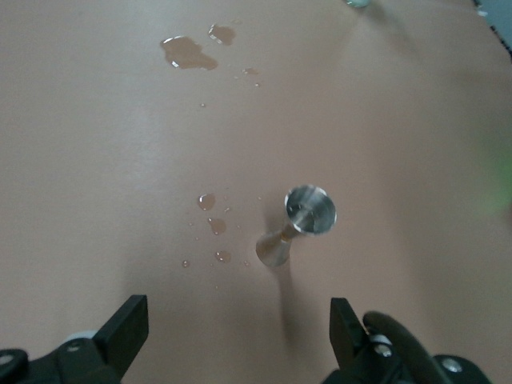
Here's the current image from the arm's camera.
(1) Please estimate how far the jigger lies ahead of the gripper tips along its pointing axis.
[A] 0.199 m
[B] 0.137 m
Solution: [B]
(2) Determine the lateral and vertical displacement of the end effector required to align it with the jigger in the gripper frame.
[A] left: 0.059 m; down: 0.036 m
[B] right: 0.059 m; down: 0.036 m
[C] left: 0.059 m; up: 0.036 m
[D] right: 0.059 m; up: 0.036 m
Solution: [D]
